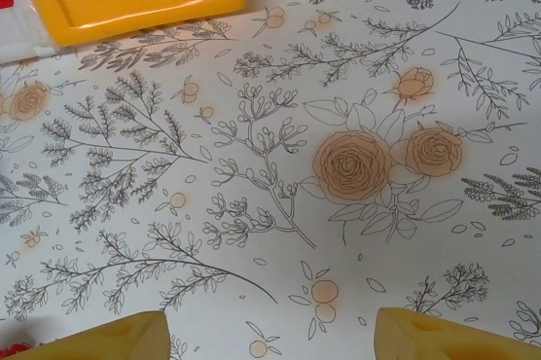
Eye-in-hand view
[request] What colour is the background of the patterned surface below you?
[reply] White or pale grey
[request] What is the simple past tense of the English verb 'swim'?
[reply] It's 'swam'
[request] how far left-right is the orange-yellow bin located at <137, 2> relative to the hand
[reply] 73 millimetres left
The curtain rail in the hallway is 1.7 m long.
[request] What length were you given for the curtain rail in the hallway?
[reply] 1.7 m
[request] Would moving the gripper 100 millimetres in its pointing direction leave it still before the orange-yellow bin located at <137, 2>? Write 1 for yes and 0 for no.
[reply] 1
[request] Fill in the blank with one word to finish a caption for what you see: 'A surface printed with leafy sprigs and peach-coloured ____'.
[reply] Roses
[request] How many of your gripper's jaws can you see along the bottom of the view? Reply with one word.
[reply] Two
